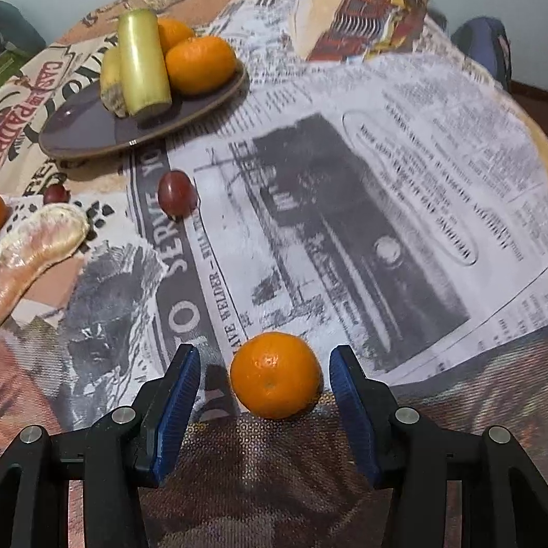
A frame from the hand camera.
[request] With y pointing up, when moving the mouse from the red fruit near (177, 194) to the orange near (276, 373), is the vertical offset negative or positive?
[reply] negative
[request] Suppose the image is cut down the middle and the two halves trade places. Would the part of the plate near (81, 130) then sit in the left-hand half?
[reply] no
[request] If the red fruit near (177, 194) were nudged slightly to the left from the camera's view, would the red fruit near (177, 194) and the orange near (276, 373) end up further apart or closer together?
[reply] further apart
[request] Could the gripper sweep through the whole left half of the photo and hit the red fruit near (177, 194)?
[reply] yes
